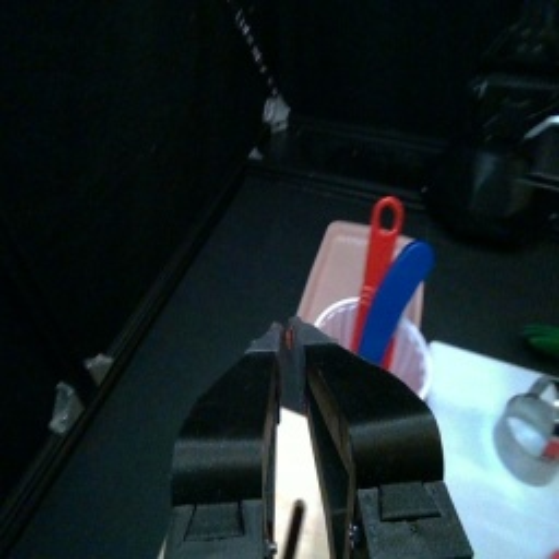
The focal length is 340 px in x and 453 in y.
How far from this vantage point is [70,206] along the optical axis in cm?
34.4

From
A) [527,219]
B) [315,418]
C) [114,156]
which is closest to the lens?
[315,418]

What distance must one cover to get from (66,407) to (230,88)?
426 millimetres

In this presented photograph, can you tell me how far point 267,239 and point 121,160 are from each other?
222mm

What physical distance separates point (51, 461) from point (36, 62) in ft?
0.96

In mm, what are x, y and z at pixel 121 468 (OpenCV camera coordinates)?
(-161, 143, 345)

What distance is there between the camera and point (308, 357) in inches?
4.32

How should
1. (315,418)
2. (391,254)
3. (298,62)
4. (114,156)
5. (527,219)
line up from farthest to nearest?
(298,62) > (527,219) > (114,156) > (391,254) > (315,418)

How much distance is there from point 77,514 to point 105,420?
0.241 ft

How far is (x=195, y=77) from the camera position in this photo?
483mm

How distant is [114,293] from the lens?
1.352 feet

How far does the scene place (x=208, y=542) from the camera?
65 millimetres

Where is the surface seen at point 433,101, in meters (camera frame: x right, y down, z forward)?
(0.291, -0.254, 0.640)

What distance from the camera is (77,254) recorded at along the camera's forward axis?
0.36m

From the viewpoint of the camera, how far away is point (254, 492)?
7.0 centimetres

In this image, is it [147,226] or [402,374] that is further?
[147,226]

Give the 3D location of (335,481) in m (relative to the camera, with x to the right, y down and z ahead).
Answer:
(0.017, 0.046, 0.105)

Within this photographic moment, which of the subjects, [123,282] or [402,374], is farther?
[123,282]

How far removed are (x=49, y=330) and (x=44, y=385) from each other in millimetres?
45

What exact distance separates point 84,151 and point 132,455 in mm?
240

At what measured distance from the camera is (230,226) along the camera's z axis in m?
0.55

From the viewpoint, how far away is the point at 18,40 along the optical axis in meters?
0.28

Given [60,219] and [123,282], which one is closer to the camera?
[60,219]
